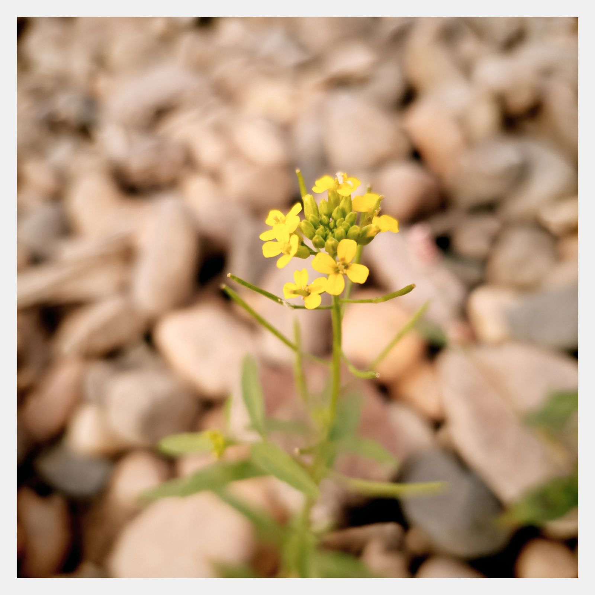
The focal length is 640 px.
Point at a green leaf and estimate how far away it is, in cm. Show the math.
Location: (205, 479)
Endpoints: (142, 496), (257, 468)
Size in the image = sqrt((257 - 142)^2 + (496 - 468)^2) = 118 px
True size ≈ 1.9 cm
Depth = focal length * true size / size in the image = 640 * 1.9 / 118 = 10.3 cm
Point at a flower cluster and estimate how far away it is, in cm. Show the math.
Location: (326, 237)
Endpoints: (283, 291), (367, 192)
Size in the image = sqrt((367 - 283)^2 + (291 - 192)^2) = 130 px
True size ≈ 1.8 cm
Depth = focal length * true size / size in the image = 640 * 1.8 / 130 = 8.9 cm
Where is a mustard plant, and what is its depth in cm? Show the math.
Location: (327, 410)
Endpoints: (279, 574), (341, 172)
Size in the image = sqrt((341 - 279)^2 + (574 - 172)^2) = 407 px
True size ≈ 6.6 cm
Depth = focal length * true size / size in the image = 640 * 6.6 / 407 = 10.4 cm
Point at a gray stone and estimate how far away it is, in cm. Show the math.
Location: (453, 507)
Endpoints: (413, 457), (491, 553)
Size in the image = sqrt((491 - 413)^2 + (553 - 457)^2) = 124 px
True size ≈ 2.4 cm
Depth = focal length * true size / size in the image = 640 * 2.4 / 124 = 12.4 cm
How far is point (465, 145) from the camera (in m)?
0.181
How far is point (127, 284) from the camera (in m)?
0.171
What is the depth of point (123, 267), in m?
0.175
